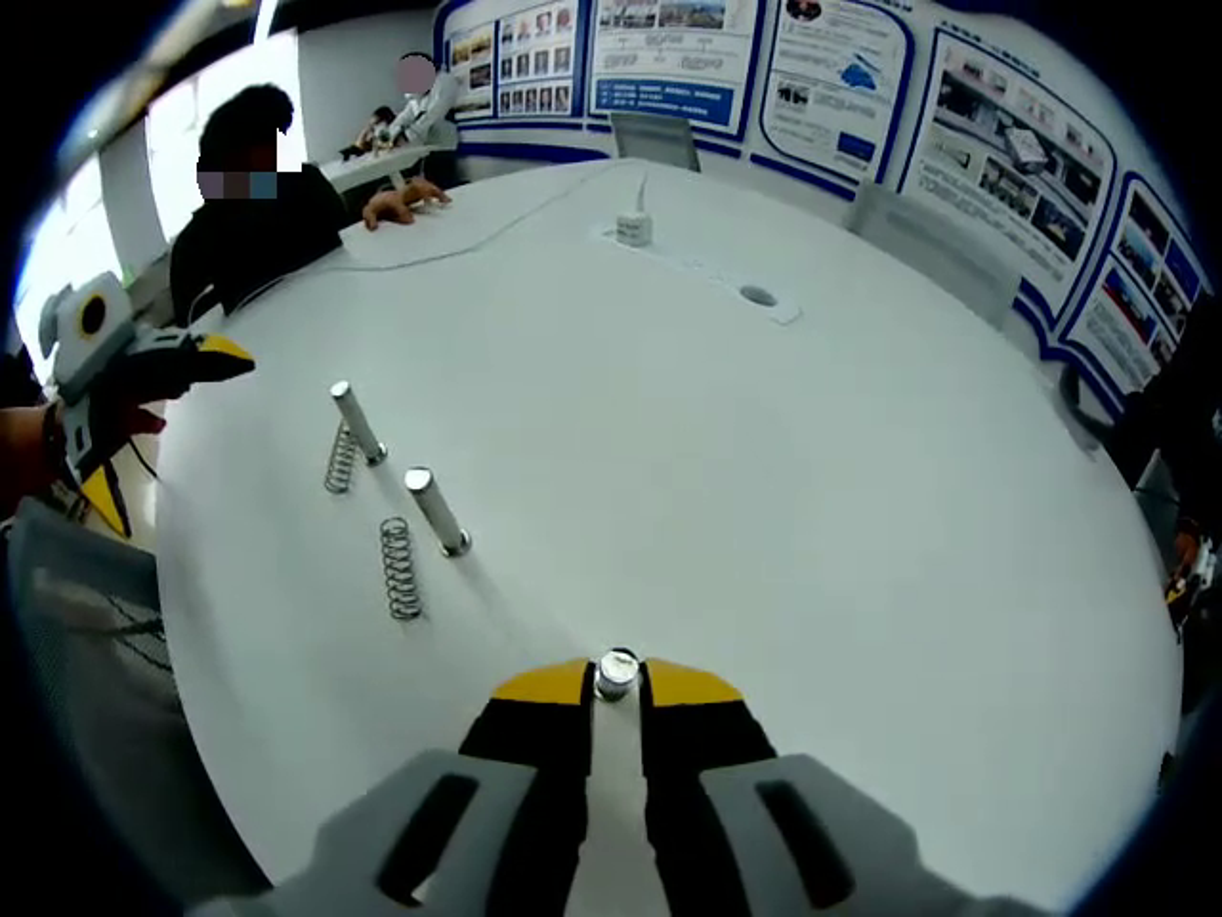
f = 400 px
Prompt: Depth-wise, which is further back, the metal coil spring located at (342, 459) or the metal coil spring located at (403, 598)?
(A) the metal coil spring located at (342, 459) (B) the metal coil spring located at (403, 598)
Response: (A)

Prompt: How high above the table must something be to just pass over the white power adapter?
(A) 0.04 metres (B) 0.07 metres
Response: (A)

